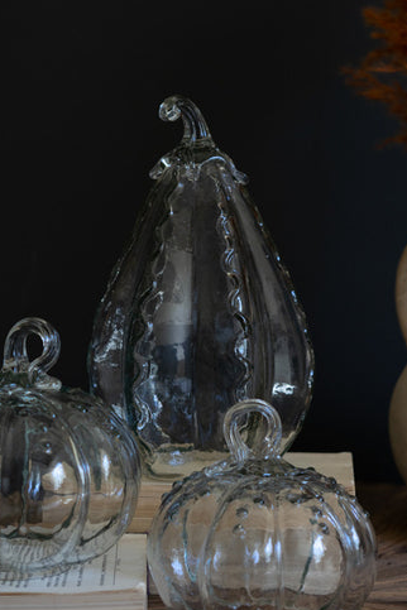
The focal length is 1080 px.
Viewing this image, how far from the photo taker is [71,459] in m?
0.65

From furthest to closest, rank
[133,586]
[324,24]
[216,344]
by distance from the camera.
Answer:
1. [324,24]
2. [216,344]
3. [133,586]

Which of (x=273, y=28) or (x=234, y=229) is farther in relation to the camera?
(x=273, y=28)

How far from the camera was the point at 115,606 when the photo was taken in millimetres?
612

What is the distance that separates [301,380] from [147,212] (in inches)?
7.2

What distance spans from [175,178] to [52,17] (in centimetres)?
39

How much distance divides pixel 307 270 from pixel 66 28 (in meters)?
0.37

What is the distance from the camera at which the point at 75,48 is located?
45.9 inches

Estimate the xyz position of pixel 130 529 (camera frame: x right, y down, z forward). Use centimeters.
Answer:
(-6, 17, 83)

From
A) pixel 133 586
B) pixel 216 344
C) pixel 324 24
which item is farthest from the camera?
pixel 324 24

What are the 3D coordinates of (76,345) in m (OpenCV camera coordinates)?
(-0.14, 0.04, 1.18)

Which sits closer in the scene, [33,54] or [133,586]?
[133,586]

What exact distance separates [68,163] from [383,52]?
1.25ft

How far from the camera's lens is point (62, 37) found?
1.17 metres

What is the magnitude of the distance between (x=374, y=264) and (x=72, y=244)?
12.9 inches

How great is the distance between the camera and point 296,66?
1124 mm

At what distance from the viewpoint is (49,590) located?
0.61m

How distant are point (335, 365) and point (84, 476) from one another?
0.55 m

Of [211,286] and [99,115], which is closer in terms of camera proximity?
[211,286]

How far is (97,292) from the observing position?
1.18m

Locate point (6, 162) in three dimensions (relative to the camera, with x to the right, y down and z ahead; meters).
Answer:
(-0.22, -0.16, 1.19)

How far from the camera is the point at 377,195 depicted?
3.70ft

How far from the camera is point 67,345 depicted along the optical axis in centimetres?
118
